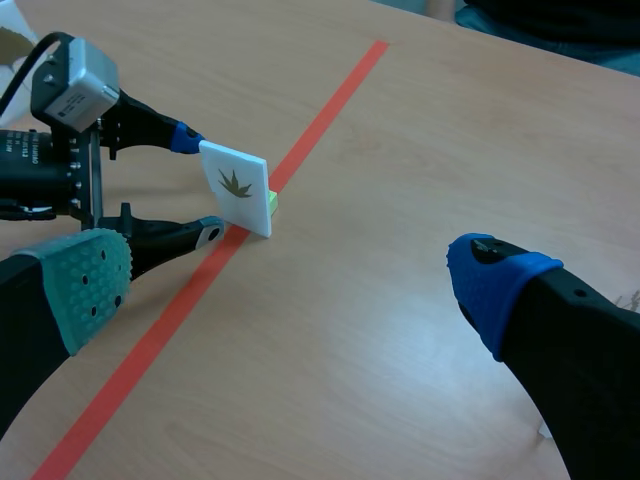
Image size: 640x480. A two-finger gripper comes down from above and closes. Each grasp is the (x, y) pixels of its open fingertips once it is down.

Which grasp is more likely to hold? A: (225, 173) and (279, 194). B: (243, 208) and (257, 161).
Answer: B

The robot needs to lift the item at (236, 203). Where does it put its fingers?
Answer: [[188, 166], [285, 196]]

